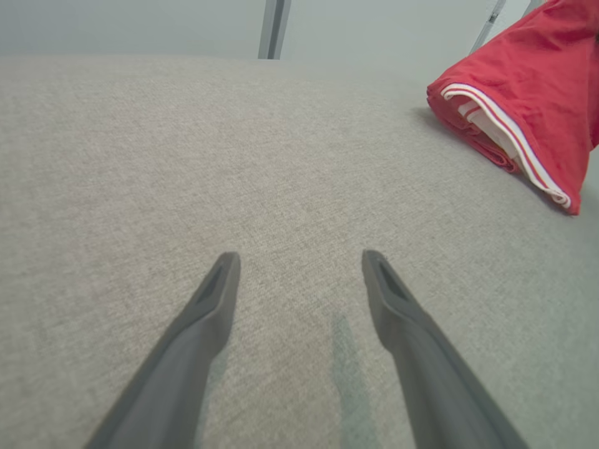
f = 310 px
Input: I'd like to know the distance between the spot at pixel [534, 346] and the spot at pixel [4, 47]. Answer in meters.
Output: roughly 0.723 m
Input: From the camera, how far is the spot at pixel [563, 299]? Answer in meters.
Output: roughly 0.190 m
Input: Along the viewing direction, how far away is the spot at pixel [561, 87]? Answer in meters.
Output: roughly 0.283 m
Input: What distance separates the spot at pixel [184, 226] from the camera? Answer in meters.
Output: roughly 0.136 m
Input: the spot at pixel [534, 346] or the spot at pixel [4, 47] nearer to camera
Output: the spot at pixel [534, 346]
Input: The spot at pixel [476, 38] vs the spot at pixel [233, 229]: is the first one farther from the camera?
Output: yes
